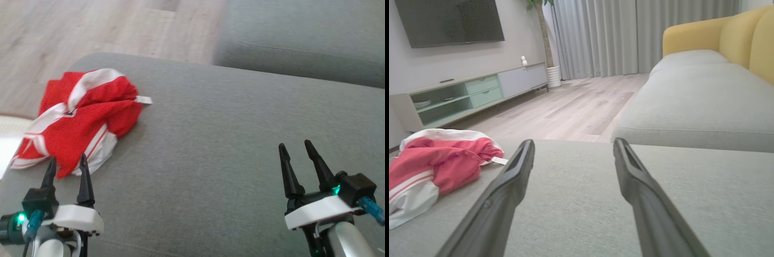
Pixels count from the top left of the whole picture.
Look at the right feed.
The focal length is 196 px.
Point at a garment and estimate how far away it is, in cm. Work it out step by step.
Position in the image: (428, 165)
Endpoints: (402, 140), (438, 198)
Apparent span = √((438 − 402)² + (198 − 140)²) = 68 px
Real span ≈ 13.1 cm
Distance = focal length × real span ÷ apparent span = 196 × 13.1 ÷ 68 = 37.8 cm
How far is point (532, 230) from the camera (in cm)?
25.8
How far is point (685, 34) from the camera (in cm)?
239.5
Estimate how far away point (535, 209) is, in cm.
29.1
